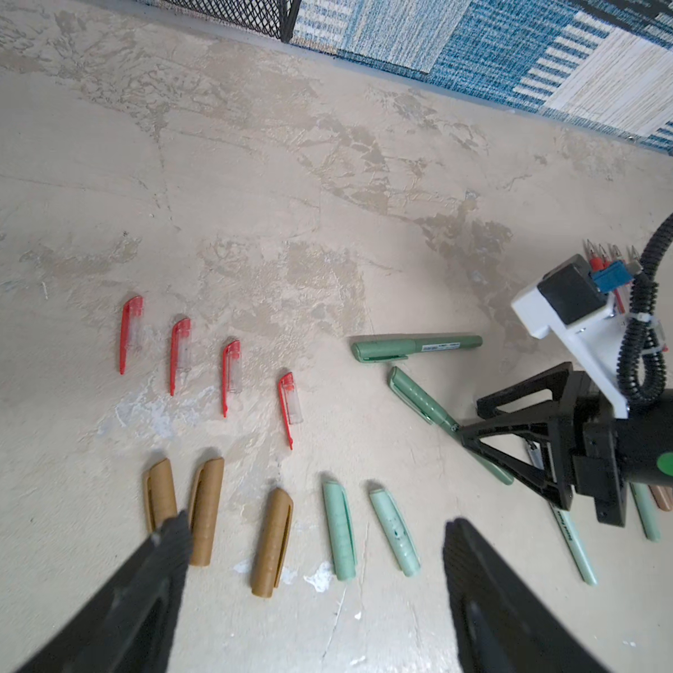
After going 5 inches forward, am I still short of the green pen near (380, 349)?
Yes
If you want to line up with the green pen near (380, 349), is it a left or a right move?
Right
